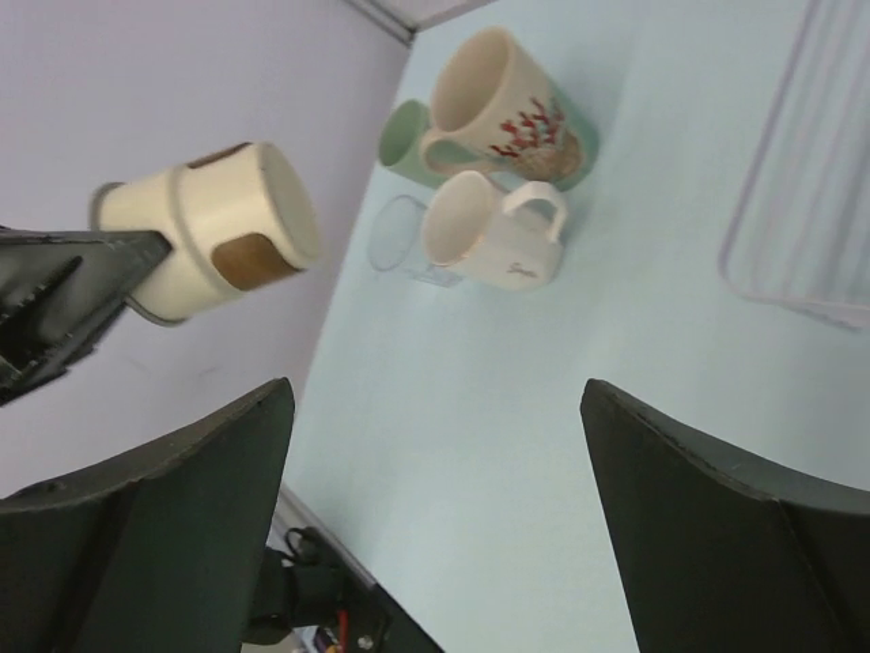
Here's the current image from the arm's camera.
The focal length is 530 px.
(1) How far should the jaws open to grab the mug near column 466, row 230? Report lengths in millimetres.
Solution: I'd put it at 78 mm.
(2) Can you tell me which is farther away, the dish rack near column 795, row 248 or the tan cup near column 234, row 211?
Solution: The dish rack lies farther out.
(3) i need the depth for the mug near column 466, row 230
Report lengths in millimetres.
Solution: 477 mm or so.
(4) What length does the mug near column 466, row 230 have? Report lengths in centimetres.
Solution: Estimated 11.9 cm.
